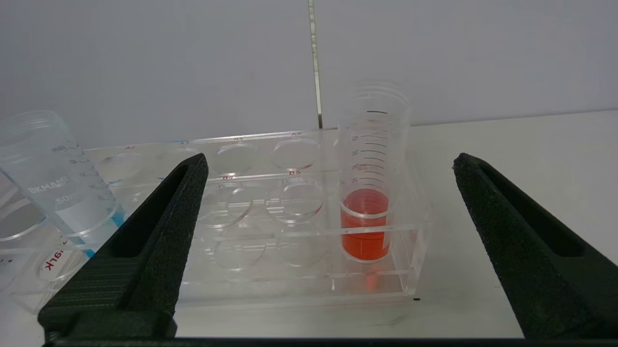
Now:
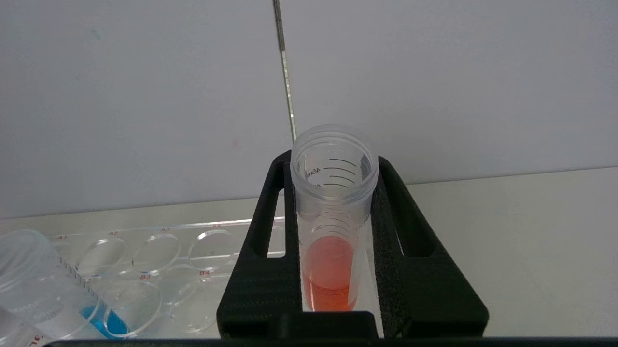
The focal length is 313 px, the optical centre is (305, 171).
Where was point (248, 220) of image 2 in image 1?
[272, 133]
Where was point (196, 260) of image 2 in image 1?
[217, 169]
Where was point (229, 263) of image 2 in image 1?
[252, 169]
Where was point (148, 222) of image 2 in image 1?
[165, 138]
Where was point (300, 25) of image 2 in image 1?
out of view
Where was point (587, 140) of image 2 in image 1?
out of view
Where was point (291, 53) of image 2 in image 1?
out of view
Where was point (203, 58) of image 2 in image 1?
out of view
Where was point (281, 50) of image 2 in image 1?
out of view
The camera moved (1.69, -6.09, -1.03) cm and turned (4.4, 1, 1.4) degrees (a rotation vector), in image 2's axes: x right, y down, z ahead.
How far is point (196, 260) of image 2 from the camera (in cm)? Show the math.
Match in image 1: (217, 169)
Lens distortion: small
With the camera's turn undone = (217, 169) rotated by (-4.4, -1, -1.4) degrees = (211, 195)
Disparity in y = 195 - 260 = -65 px
Pixels from centre = 195 - 171 = 24 px
Depth = (focal length * move down - pixels from centre * move ahead) / disparity = (313 * (-6.09) - 24 * (-1.03)) / (-65) = (-1906.17 - (-24.72)) / (-65) = -1881.45 / (-65) = 28.9 cm
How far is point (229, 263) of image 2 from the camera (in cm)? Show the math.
Match in image 1: (252, 169)
Lens distortion: small
With the camera's turn undone = (252, 169) rotated by (-4.4, -1, -1.4) degrees = (246, 194)
Disparity in y = 194 - 263 = -69 px
Pixels from centre = 194 - 171 = 23 px
Depth = (focal length * move down - pixels from centre * move ahead) / disparity = (313 * (-6.09) - 23 * (-1.03)) / (-69) = (-1906.17 - (-23.69)) / (-69) = -1882.48 / (-69) = 27.3 cm
